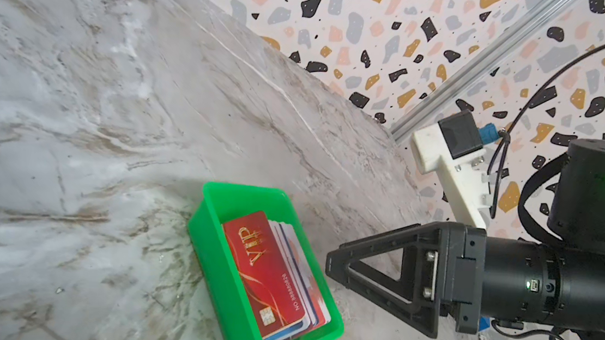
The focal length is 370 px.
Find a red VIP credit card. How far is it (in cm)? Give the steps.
Pixel: (280, 311)
Edge pixels: (247, 215), (289, 334)
Span in pixels = √((289 − 247)² + (334 − 215)²) = 126 px
True span ≈ 9.1 cm
Distance = focal length × true span ÷ span in pixels = 370 × 9.1 ÷ 126 = 26.7 cm
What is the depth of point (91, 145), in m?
0.259
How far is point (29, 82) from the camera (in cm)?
24.8
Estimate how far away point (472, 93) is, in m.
0.873
